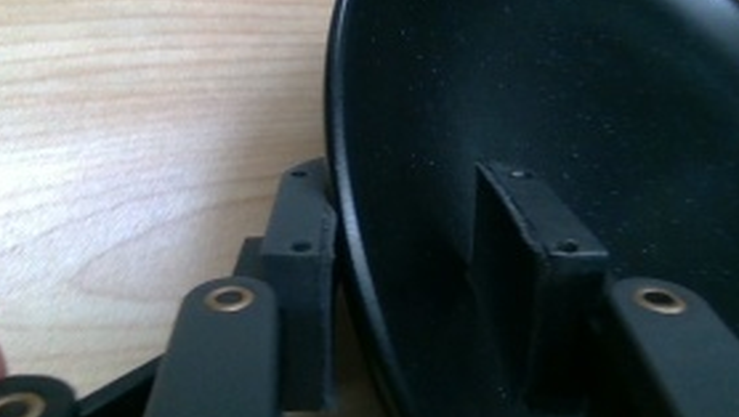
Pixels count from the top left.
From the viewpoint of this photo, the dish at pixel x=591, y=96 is 0.187 meters away.
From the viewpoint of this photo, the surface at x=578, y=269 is 0.075 meters away.
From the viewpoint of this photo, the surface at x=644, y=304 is 0.070 meters away.
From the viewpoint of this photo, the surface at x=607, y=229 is 0.174 meters away.
